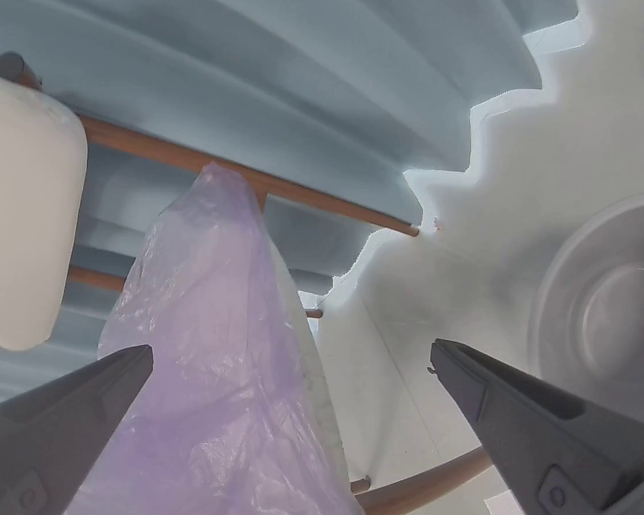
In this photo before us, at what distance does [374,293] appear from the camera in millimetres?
698

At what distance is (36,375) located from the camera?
0.621m

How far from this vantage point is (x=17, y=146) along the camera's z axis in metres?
0.161

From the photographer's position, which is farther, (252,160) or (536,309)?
(252,160)

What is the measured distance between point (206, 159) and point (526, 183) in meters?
0.530

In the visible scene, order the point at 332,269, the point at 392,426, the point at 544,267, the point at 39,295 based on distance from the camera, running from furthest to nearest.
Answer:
the point at 332,269
the point at 392,426
the point at 544,267
the point at 39,295

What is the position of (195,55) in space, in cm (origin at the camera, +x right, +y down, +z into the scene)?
(-17.2, -27.6, 32.9)

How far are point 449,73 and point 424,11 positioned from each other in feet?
0.493

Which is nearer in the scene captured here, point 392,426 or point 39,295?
point 39,295

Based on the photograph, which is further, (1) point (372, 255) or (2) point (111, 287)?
(1) point (372, 255)

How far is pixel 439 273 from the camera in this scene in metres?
0.587

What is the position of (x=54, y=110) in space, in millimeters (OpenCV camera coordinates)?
(-207, -106, 157)

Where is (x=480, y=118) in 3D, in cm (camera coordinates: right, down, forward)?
(33.9, -27.4, 54.7)

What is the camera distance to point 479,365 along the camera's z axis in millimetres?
81

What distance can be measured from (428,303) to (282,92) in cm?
47.5

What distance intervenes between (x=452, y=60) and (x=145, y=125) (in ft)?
1.610

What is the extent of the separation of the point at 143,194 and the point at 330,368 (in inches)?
23.18

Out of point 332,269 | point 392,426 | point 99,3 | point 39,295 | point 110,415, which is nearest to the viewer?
point 110,415

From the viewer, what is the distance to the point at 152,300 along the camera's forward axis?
28.3 centimetres

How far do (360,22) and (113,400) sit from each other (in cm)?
46.1

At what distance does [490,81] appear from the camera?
1.492ft

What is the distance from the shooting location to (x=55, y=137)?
0.601 ft

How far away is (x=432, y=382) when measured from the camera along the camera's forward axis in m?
0.553
